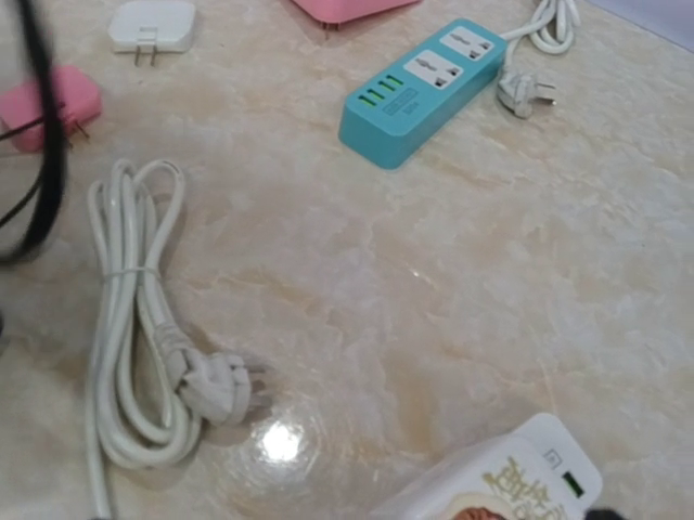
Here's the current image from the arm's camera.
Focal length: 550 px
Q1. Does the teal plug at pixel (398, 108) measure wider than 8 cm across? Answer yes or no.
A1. no

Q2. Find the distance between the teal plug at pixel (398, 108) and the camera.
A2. 0.348 m

